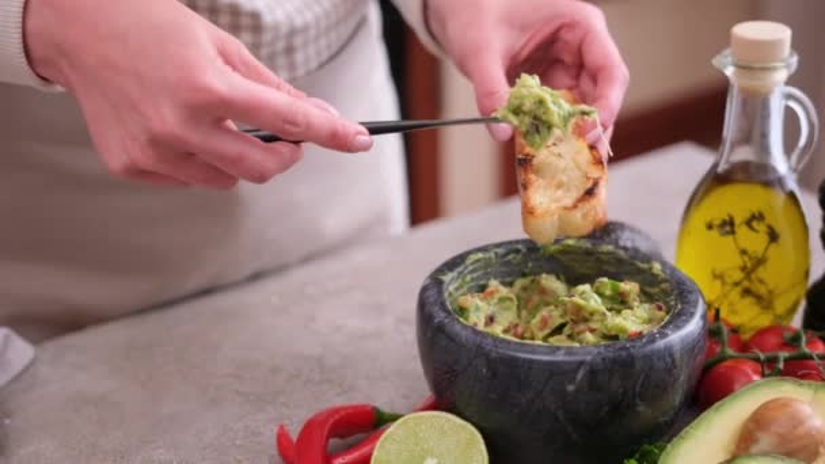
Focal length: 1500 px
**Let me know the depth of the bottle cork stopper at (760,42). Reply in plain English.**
The bottle cork stopper at (760,42) appears at a camera distance of 83.3 cm.

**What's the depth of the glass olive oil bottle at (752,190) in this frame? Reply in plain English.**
The distance between the camera and the glass olive oil bottle at (752,190) comes out to 88.1 cm.

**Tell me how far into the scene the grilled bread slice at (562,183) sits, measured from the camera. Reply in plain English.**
From the viewpoint of this photo, the grilled bread slice at (562,183) is 82.0 cm away.

